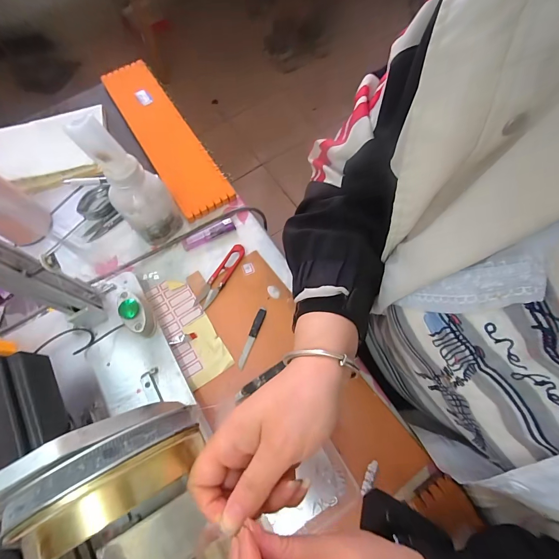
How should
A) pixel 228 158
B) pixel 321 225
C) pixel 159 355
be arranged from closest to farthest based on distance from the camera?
pixel 321 225, pixel 159 355, pixel 228 158

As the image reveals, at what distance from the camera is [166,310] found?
410 mm

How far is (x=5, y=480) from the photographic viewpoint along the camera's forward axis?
166mm

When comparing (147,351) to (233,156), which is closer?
(147,351)

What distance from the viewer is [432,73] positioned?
0.160m

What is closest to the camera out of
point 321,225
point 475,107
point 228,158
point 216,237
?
point 475,107

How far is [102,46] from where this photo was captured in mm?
1535

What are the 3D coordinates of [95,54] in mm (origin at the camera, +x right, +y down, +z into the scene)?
(-906, -1108, 1550)

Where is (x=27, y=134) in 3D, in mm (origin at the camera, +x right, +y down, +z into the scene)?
(-415, -239, 518)

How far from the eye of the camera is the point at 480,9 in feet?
0.461

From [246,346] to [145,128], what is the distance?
0.378 m

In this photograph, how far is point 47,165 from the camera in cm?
53.0

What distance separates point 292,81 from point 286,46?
0.462 ft

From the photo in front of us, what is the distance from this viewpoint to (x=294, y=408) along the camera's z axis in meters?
0.205

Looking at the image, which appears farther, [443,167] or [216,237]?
[216,237]

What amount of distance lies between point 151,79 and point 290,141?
0.866 metres

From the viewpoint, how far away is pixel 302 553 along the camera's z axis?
7.12 inches

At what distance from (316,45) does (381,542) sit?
1748 mm

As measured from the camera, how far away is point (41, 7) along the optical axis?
1246mm

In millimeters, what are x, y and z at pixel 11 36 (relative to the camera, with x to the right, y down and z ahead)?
(-1077, -975, 1265)

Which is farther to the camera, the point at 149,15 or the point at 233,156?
the point at 149,15

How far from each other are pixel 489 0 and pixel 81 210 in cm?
49.3

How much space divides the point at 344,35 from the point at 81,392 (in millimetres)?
1767
